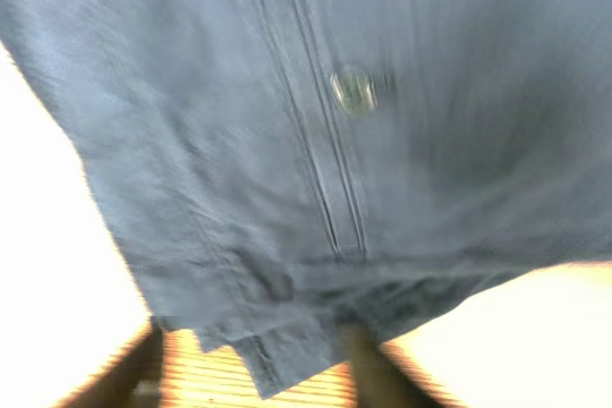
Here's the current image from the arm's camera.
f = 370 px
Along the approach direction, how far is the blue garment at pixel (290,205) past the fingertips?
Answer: Around 9.8 centimeters.
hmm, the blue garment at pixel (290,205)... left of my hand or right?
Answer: Right.
